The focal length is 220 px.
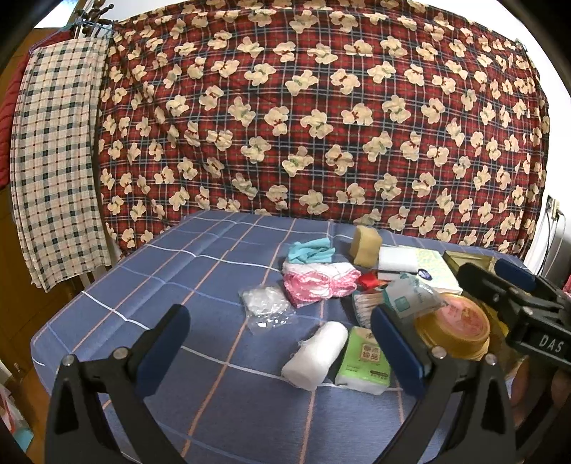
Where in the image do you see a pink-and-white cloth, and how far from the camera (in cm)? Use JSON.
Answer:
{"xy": [319, 284], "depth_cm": 26.2}

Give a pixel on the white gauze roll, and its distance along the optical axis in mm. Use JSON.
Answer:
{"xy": [316, 355], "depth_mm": 179}

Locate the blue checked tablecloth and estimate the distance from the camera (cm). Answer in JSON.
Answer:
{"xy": [171, 286], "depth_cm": 29.1}

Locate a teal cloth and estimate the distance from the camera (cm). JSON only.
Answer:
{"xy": [311, 250], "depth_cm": 32.8}

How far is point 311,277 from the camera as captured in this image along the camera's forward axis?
26.7 cm

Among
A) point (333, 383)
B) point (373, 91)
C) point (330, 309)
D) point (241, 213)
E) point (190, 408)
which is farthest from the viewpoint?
point (241, 213)

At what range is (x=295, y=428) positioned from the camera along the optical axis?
5.22 inches

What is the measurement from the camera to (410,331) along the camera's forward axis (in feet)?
0.25

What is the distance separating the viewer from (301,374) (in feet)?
0.54

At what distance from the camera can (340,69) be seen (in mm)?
389

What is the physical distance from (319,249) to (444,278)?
20.0cm

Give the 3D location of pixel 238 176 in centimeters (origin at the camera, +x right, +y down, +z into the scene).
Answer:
(-10.9, -18.0, 55.9)

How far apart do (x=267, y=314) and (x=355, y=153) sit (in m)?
0.42

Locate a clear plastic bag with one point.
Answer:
(266, 305)

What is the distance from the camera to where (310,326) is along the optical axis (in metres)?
0.25

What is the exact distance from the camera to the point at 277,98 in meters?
0.44

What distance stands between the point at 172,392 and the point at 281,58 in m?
0.66

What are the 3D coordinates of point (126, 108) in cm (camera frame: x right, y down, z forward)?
(-53.5, -47.7, 51.2)

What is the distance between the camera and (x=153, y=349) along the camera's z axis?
6.6 cm

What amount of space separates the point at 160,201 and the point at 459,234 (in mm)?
982

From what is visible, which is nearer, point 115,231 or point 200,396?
point 200,396

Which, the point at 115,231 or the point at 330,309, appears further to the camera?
the point at 115,231

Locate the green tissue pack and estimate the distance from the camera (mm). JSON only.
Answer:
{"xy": [364, 361], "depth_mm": 168}
